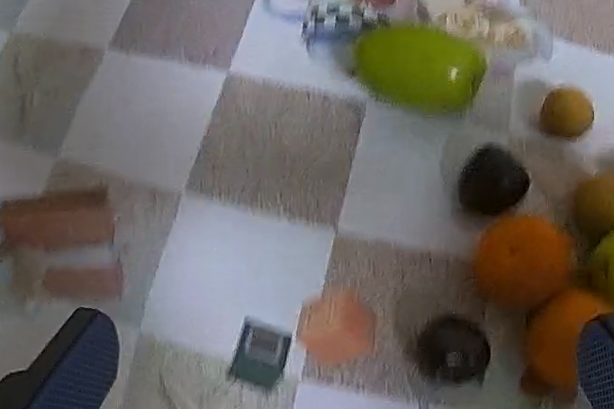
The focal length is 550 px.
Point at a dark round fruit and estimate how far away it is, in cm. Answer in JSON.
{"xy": [450, 351], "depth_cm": 18.7}
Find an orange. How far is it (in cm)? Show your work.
Location: (525, 254)
Opposite edges: (513, 308), (532, 215)
Size in the image = sqrt((532 - 513)^2 + (308 - 215)^2) = 95 px
Actual size ≈ 3.6 cm
Depth = focal length * actual size / size in the image = 550 * 3.6 / 95 = 20.8 cm
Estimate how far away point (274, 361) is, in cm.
20.2
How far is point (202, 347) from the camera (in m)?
0.203
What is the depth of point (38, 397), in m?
0.073
